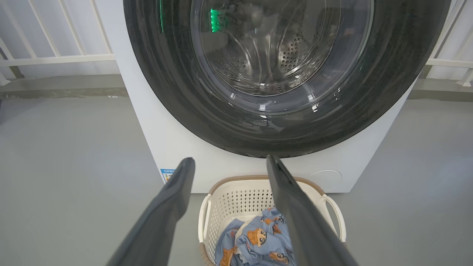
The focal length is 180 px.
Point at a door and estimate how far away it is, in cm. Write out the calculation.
Position in the image: (369, 92)
Edge pixels: (146, 79), (415, 79)
Size in the image = 415 - 146 = 269 px
True size ≈ 43.4 cm
Depth = focal length · true size / size in the image = 180 · 43.4 / 269 = 29.0 cm
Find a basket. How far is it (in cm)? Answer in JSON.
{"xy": [240, 196], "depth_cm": 48.2}
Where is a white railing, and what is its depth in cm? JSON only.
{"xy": [55, 58], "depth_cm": 97.9}
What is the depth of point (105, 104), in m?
0.982
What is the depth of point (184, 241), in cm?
45.2
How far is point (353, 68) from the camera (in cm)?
30.8
